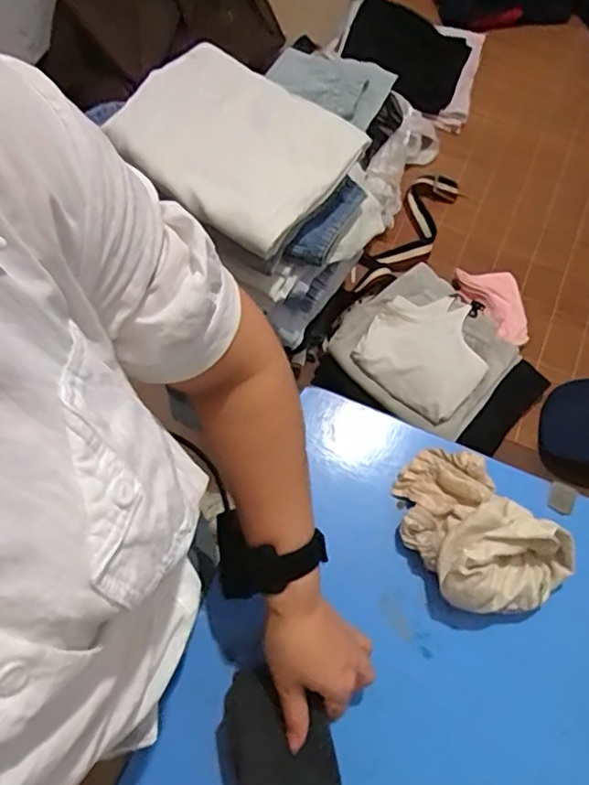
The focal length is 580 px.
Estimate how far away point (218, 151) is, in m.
0.72
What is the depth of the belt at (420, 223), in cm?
109.6
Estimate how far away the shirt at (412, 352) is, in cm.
93.1
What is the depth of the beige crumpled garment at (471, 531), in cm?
52.8
